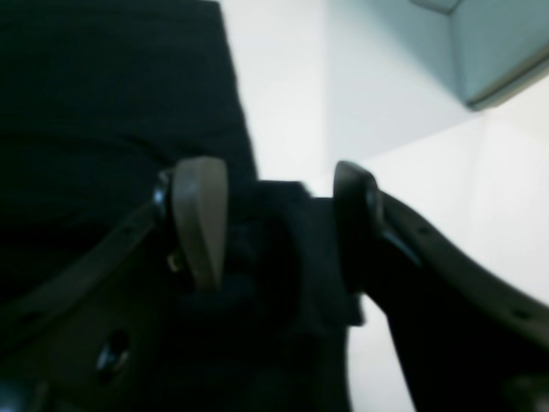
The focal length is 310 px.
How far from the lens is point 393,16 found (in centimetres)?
27.6

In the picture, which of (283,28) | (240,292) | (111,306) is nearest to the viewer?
(111,306)

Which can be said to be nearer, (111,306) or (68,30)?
(111,306)

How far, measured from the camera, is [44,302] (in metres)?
0.059

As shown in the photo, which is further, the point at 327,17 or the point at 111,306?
the point at 327,17

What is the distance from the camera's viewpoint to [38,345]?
50mm

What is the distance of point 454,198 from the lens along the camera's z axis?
0.237 metres

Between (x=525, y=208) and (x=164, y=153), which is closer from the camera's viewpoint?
(x=164, y=153)

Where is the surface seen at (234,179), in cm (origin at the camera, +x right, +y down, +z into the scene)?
(-2.4, -1.6, 19.4)

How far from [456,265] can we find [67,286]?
0.261 ft

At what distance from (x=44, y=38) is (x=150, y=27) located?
0.062 metres

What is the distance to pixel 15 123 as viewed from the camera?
17.5 cm

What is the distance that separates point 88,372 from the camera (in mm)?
62

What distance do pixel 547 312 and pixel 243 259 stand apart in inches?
5.71

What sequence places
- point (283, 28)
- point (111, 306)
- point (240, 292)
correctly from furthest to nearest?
point (283, 28) → point (240, 292) → point (111, 306)

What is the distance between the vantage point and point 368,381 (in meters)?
0.181

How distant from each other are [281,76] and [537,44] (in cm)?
17.9

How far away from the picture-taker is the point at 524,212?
0.833 ft

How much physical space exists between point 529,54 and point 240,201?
0.229 metres

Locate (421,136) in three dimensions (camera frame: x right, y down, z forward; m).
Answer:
(0.116, -0.055, 0.245)

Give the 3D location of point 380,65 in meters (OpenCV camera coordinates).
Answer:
(0.087, -0.115, 0.255)

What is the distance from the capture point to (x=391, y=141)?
236mm

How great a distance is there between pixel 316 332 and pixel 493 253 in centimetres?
15.7
